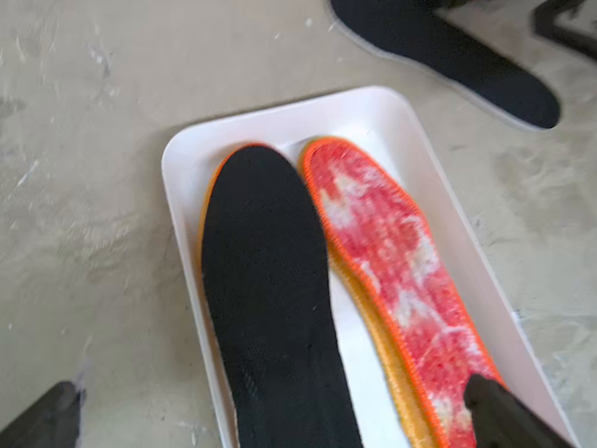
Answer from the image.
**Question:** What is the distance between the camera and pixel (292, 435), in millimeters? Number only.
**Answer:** 231

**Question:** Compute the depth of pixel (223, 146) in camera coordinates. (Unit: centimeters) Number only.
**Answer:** 29.0

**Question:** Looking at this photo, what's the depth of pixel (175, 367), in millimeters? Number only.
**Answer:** 256

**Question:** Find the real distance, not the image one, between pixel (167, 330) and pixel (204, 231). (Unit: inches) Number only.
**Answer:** 2.6

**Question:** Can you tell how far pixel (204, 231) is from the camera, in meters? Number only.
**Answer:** 0.252

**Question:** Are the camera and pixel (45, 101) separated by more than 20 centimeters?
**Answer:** Yes

